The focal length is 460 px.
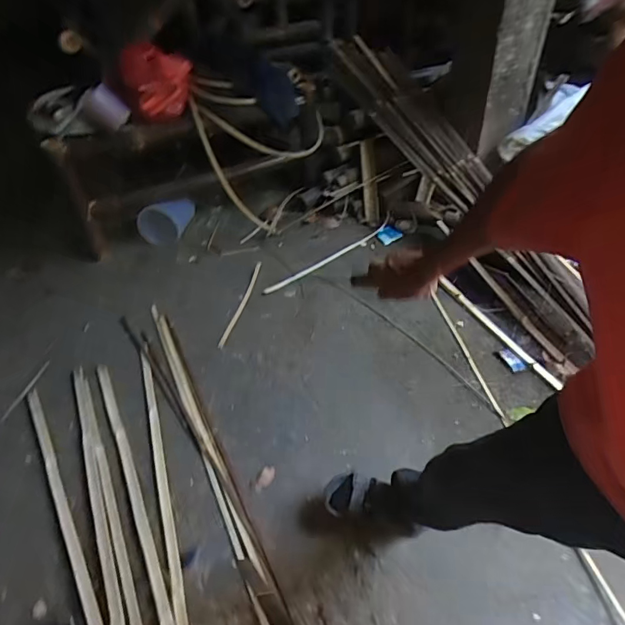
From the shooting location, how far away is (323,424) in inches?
48.36

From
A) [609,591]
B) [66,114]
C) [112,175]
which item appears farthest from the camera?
[112,175]

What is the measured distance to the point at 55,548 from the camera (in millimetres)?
1035

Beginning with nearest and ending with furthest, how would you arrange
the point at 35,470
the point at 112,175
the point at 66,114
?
the point at 35,470
the point at 66,114
the point at 112,175

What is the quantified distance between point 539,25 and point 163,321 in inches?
60.59

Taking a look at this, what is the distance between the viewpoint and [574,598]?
35.91 inches

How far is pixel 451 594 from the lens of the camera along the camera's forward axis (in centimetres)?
93.8

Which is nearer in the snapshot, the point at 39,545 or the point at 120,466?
the point at 39,545

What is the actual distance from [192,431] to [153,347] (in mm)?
337

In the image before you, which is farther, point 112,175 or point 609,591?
point 112,175

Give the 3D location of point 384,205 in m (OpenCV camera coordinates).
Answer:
(0.287, -0.428, 1.851)

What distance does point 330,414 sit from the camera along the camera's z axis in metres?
1.247

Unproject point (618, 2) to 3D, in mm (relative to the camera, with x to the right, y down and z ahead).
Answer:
(977, -990, 1486)

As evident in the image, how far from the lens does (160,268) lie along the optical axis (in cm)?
182.3

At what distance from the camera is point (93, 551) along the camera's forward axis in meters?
1.026

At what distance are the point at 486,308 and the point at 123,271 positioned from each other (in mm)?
1317

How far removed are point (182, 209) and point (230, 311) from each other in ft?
1.666

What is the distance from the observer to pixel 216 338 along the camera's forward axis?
153.8 cm

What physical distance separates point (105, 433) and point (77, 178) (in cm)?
93.6

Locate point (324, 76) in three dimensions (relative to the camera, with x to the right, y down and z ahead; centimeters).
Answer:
(5.0, -96.9, 191.1)

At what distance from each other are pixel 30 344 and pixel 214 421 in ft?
2.240

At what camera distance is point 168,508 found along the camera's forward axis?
1114 mm
